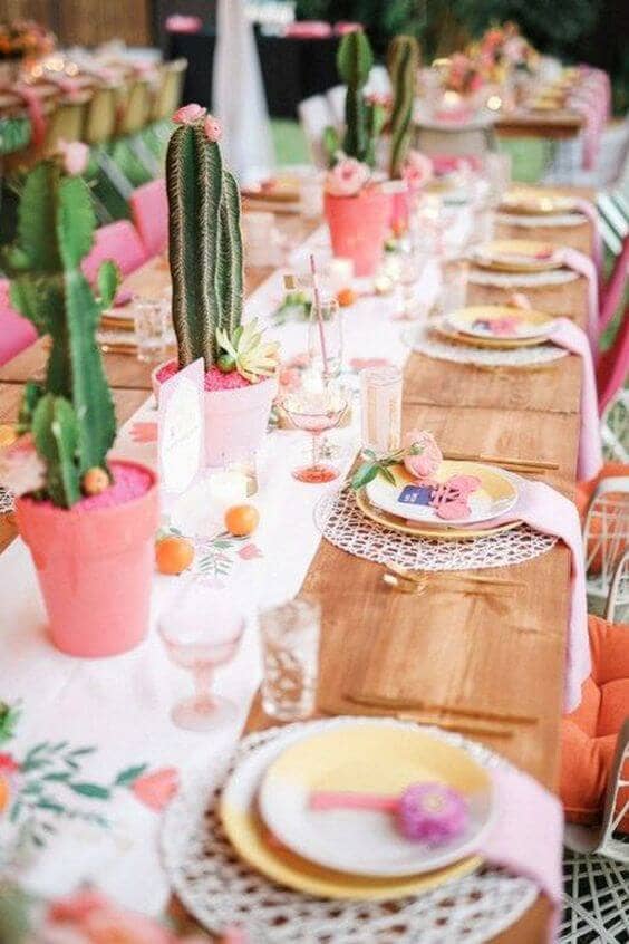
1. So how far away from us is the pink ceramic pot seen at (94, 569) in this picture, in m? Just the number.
2.03
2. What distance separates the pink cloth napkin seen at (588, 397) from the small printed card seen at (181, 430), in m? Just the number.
1.00
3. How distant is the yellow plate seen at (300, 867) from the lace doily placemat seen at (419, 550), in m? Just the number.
0.64
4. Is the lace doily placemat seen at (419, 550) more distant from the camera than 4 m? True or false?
False.
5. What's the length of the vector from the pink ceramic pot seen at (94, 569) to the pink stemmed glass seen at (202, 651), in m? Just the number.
0.18
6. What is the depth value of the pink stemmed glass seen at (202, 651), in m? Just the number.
1.94
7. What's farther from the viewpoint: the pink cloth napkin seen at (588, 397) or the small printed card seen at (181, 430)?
pink cloth napkin
